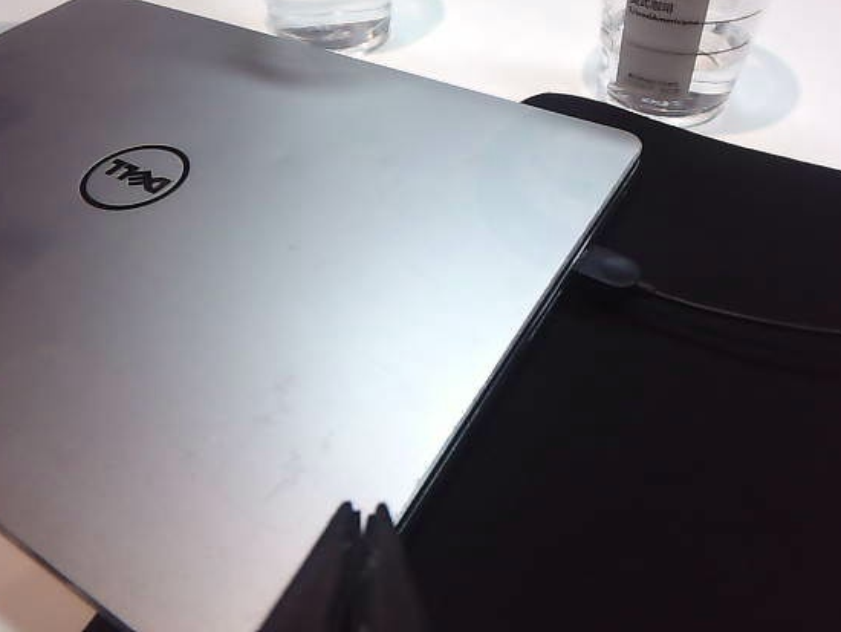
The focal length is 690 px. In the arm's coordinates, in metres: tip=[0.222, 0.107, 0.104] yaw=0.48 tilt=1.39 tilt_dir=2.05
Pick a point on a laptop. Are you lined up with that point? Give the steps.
Laptop: at (239, 280)
Where the gripper would land, going straight down: below the image
Error right in the image ≈ -0.055 m
Error up in the image ≈ 0.113 m
Image right, in the arm's axes = (cos(yaw), sin(yaw)) = (cos(0.48), sin(0.48)) = (0.887, 0.462)
Image up, in the arm's axes = (-sin(yaw), cos(yaw)) = (-0.462, 0.887)
Move = error right × image right + error up × image up = -0.055 × (0.887, 0.462) + 0.113 × (-0.462, 0.887) = (-0.101, 0.075) m
Goal = tip + move = (0.222, 0.107) + (-0.101, 0.075) = (0.121, 0.182) m
Length of the move = √((-0.101)² + 0.075²) = 0.126 m
Lined up (within 0.02 m)? 0.126 ≥ 0.02, so no
